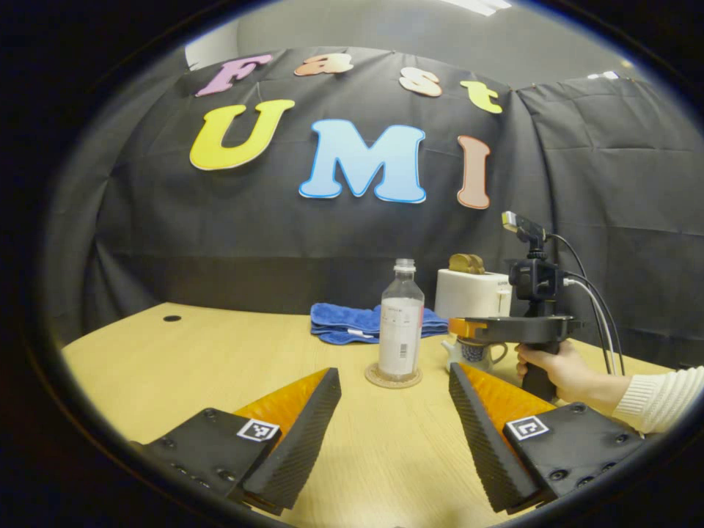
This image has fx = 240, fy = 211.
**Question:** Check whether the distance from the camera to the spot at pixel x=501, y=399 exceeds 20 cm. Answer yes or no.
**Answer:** No.

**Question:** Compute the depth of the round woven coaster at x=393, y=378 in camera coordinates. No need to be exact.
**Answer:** 30 cm.

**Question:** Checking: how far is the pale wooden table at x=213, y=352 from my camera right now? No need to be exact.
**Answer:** 36 cm.

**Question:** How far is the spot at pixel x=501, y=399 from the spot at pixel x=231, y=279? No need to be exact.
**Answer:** 70 cm.

